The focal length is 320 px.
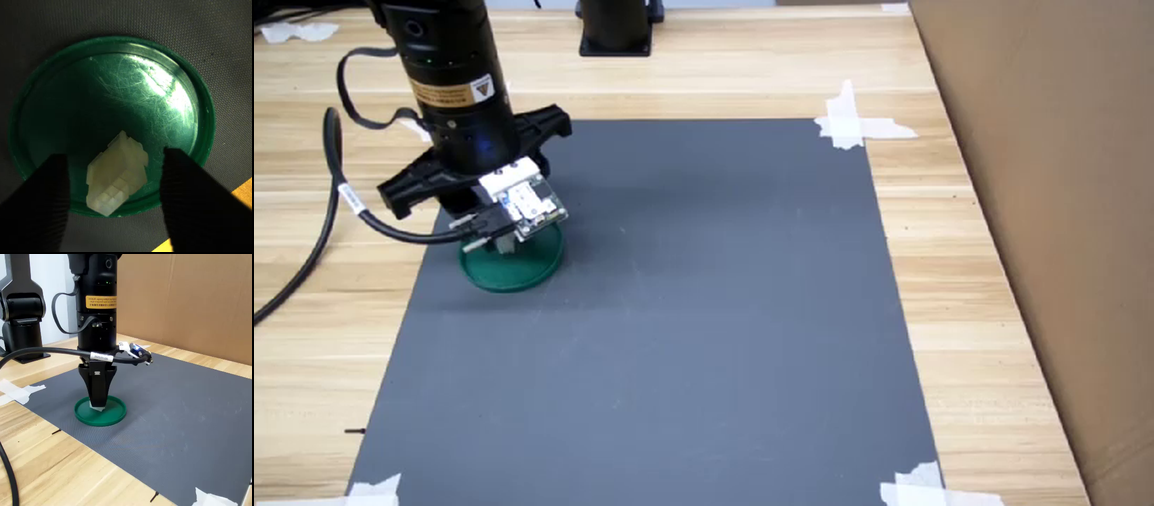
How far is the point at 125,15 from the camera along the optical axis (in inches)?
4.93

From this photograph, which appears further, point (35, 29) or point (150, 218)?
point (150, 218)

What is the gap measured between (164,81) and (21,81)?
6.0 centimetres

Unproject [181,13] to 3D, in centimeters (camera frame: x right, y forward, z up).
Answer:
(2.2, 12.6, 4.4)

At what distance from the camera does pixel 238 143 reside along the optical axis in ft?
0.516

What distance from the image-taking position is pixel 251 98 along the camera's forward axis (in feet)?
0.485

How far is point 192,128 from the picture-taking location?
0.150 m

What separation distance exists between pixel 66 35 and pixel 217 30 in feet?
0.199

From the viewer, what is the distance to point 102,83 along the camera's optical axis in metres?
0.134

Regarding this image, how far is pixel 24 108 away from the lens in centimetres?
13.5

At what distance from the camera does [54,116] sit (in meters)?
0.139

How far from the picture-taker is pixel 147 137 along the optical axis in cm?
14.8

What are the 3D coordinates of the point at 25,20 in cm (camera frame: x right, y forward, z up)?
(-3.8, 12.1, 4.0)

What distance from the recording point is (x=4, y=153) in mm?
147

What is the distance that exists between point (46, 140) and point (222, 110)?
8.1cm

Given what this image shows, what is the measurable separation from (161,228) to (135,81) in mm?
91

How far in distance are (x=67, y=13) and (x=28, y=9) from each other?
0.014m

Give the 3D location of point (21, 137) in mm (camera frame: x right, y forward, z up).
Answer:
(-47, 141, -5)

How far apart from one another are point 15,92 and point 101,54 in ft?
0.131
